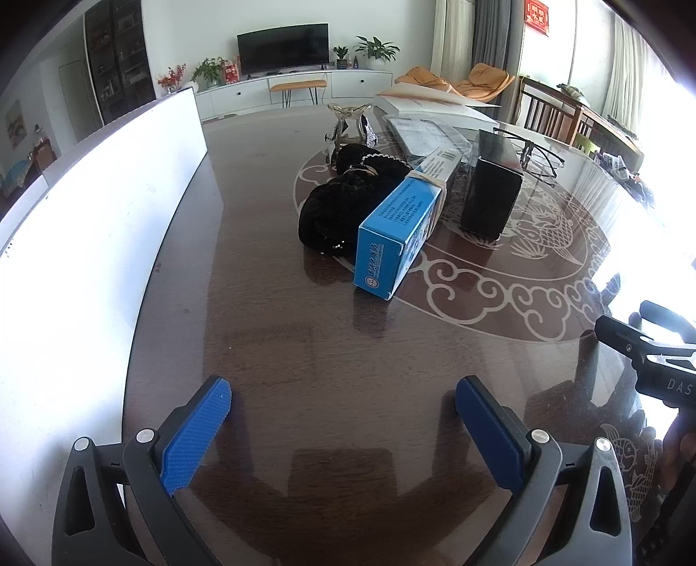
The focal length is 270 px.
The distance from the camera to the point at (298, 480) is 9.2 centimeters.
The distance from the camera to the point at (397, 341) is 12.9 centimeters.
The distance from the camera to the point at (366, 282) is 13.8 centimeters.
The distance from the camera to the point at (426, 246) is 17.0 centimeters.
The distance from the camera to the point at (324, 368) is 12.2 centimeters.
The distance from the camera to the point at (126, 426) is 9.7 centimeters.
